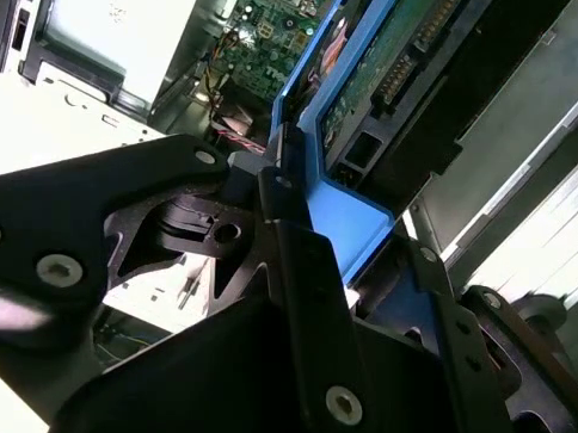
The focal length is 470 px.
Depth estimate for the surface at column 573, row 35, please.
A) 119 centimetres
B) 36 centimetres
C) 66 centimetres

B

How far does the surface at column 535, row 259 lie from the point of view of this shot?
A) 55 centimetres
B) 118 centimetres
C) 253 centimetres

A

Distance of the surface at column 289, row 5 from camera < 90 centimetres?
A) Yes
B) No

A

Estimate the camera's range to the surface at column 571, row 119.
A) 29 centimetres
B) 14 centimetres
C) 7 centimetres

A

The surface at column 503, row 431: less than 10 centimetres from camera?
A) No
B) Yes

B

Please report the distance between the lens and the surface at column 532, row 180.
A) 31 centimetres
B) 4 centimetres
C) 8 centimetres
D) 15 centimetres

A

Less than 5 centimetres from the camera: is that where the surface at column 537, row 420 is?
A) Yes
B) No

B

